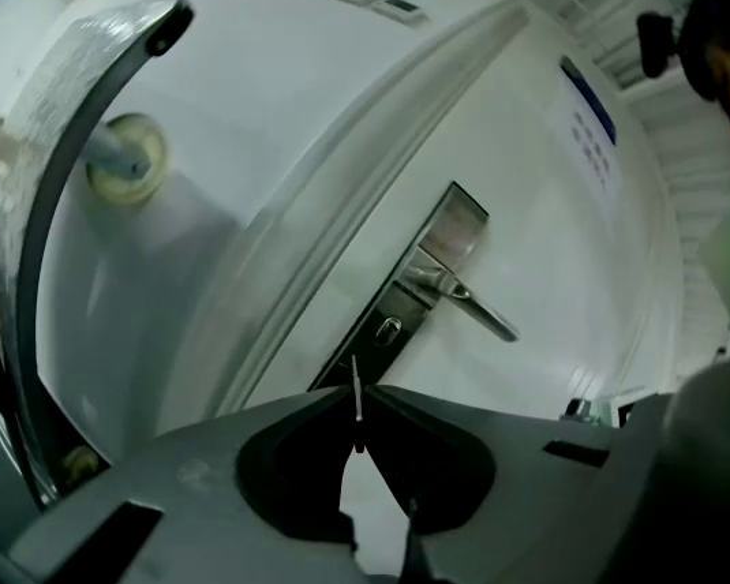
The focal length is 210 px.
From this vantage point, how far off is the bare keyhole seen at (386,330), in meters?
It's 0.235 meters away.
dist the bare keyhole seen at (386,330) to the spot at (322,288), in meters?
Best guess: 0.088 meters.
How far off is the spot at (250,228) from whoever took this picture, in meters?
0.214 meters.
